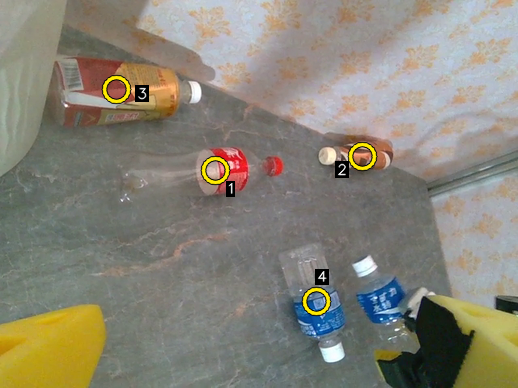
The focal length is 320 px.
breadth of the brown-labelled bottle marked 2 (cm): 6
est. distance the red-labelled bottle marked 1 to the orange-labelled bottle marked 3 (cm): 14
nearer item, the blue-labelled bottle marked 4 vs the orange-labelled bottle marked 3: orange-labelled bottle
